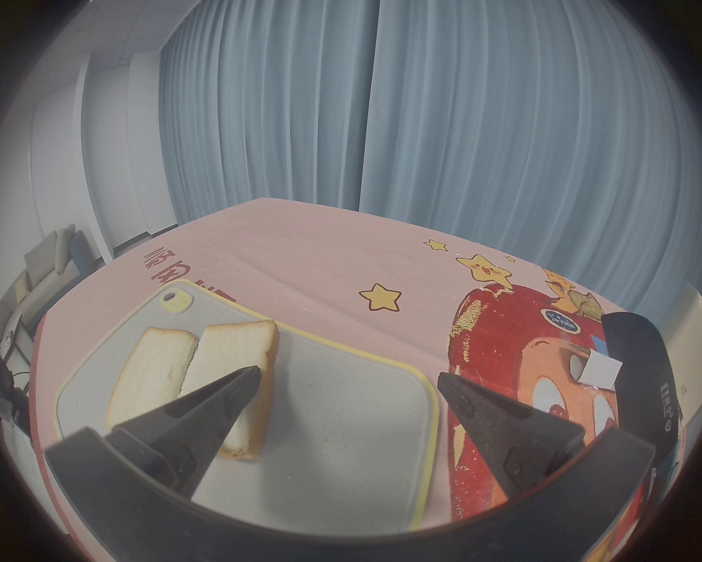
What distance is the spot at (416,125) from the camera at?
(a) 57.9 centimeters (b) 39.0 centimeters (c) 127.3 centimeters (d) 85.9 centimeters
a
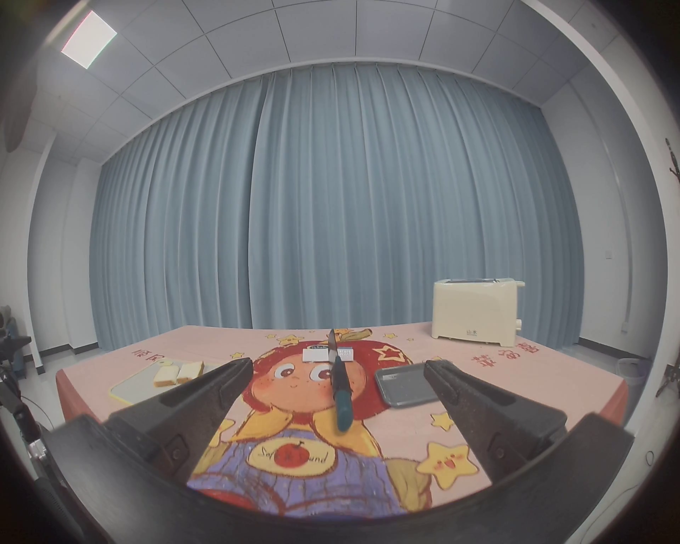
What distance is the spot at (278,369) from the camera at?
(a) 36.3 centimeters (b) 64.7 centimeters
a
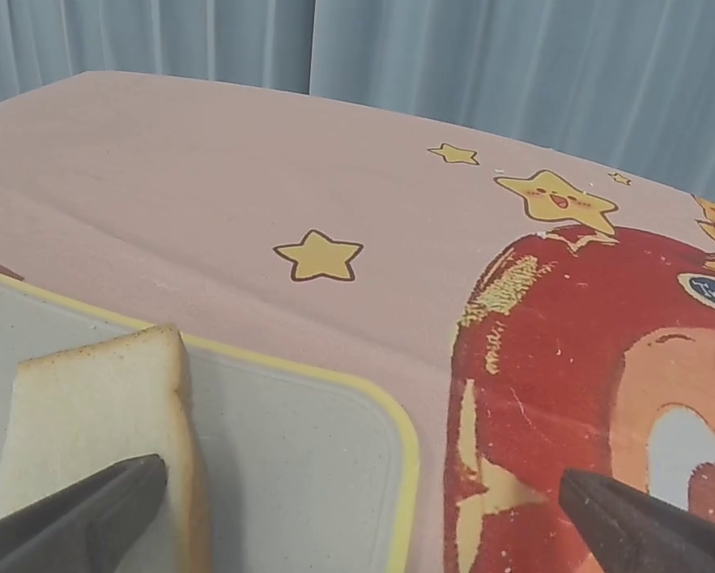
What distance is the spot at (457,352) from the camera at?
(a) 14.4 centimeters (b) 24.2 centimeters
a
